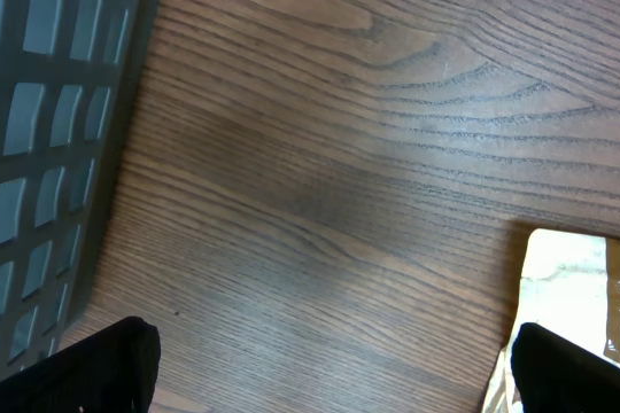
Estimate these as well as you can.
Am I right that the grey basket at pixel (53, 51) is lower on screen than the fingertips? no
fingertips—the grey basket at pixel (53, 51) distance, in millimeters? 137 millimeters
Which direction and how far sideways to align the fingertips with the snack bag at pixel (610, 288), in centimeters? 14.9 centimeters right
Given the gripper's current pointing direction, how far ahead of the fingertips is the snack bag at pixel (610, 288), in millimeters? 88 millimeters
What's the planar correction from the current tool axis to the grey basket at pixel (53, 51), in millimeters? 98 millimeters left, 65 millimeters up
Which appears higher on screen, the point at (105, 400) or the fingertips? the fingertips
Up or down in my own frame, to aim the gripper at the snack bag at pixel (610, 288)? down
